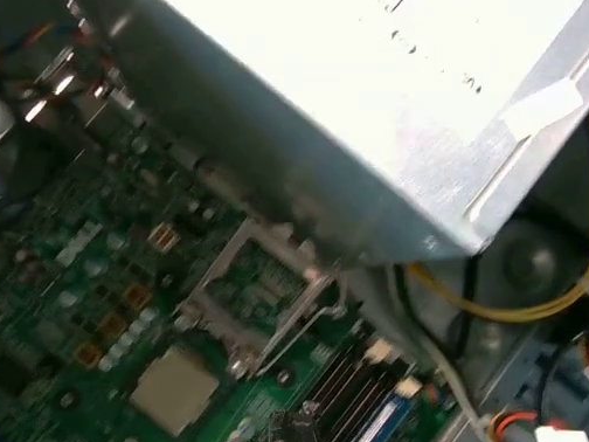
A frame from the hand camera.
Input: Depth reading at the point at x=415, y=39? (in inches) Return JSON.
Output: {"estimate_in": 4.1}
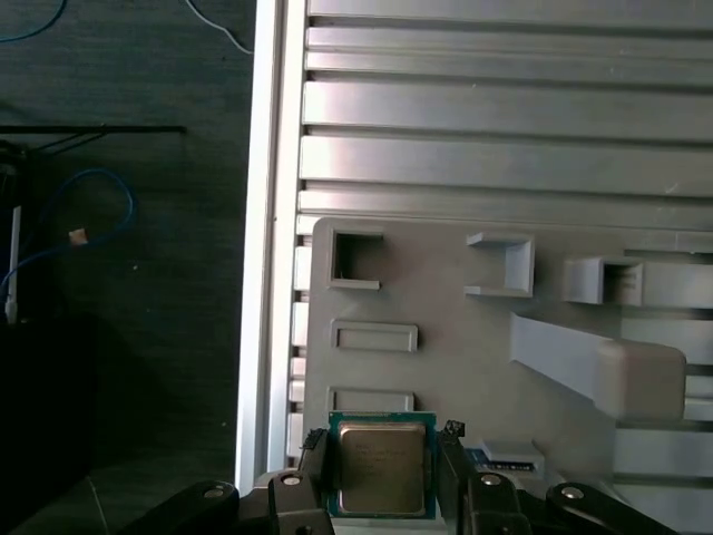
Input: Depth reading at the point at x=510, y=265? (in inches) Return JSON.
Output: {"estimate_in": 11.7}
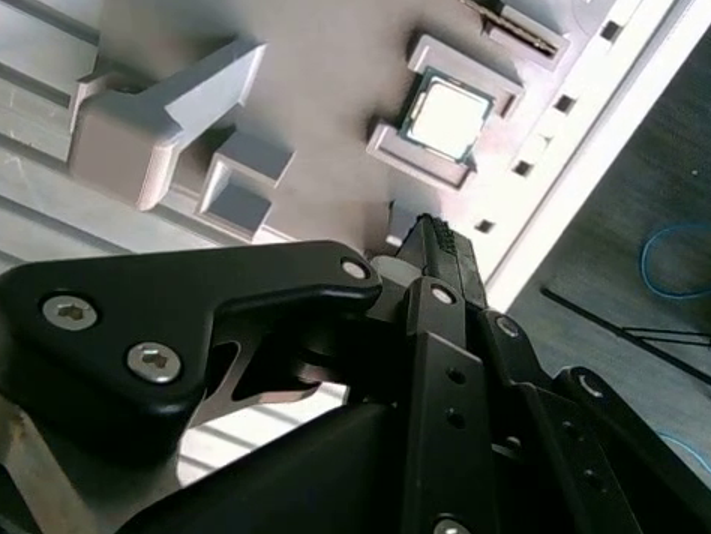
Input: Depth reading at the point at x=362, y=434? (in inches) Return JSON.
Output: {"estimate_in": 3.3}
